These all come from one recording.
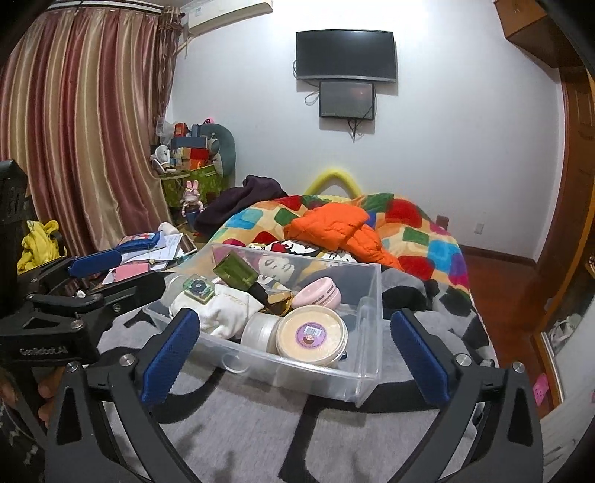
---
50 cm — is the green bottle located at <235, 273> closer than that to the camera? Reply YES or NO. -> YES
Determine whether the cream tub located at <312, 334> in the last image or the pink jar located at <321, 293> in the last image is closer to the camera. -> the cream tub
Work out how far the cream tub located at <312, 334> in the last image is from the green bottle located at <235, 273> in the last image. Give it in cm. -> 13.9 cm
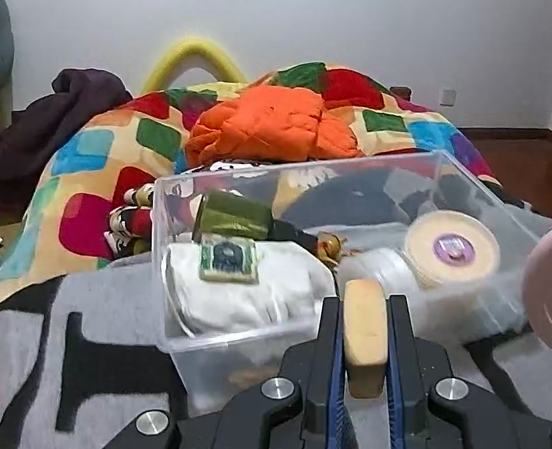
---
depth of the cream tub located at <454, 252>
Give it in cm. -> 25.0 cm
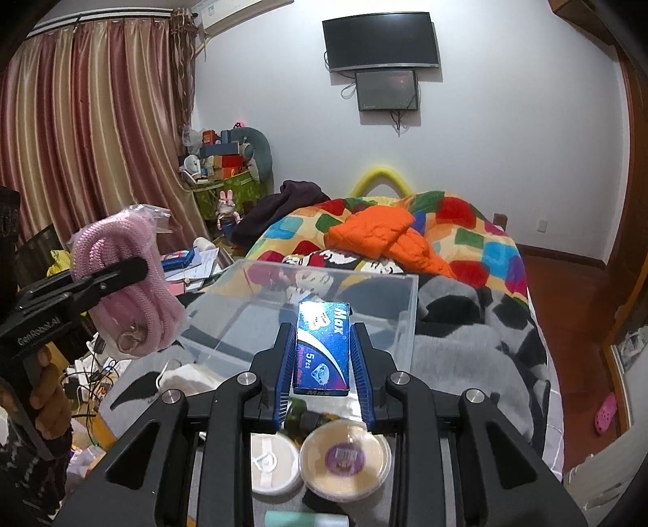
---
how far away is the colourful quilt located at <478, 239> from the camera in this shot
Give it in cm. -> 67.3 cm
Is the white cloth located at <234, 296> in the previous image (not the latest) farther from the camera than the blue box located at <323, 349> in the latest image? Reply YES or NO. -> YES
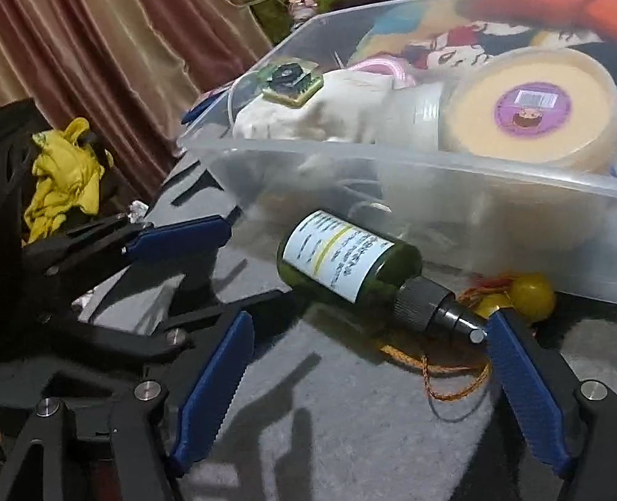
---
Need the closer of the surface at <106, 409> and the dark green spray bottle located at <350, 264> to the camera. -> the surface at <106, 409>
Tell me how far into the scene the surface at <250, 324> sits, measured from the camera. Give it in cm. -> 11.5 cm
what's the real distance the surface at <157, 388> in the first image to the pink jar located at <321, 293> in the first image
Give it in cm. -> 21.8 cm
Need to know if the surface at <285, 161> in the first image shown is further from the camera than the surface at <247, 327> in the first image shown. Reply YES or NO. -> YES
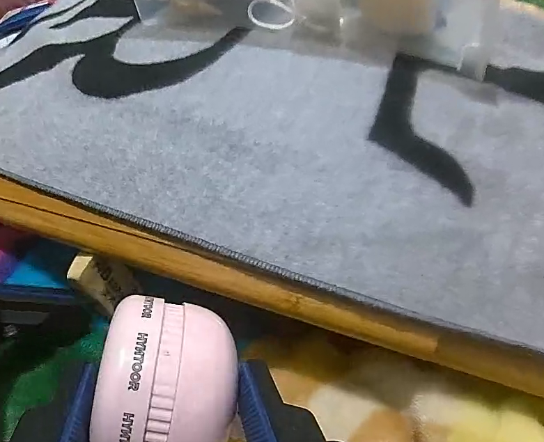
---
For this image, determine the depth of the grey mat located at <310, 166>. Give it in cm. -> 18.2 cm
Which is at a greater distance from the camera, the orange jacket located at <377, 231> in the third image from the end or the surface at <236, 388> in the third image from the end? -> the orange jacket located at <377, 231> in the third image from the end
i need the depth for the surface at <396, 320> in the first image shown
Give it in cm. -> 10.1 cm
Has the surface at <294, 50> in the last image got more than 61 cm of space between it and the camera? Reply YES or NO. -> NO
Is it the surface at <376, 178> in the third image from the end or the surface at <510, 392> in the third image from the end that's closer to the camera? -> the surface at <510, 392> in the third image from the end
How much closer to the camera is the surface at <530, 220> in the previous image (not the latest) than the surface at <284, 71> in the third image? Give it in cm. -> 132.3 cm
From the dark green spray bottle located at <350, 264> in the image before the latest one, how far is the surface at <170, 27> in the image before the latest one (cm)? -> 187.8 cm
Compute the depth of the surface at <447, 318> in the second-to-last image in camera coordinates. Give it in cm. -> 12.5 cm
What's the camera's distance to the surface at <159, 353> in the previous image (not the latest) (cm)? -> 11.4 cm
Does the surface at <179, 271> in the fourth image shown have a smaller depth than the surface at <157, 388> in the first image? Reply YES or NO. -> NO
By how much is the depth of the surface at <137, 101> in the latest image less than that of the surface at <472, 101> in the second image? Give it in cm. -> 181.9 cm
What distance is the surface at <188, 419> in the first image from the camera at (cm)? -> 17.1 cm
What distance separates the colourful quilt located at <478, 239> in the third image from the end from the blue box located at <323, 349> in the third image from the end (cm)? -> 76.1 cm
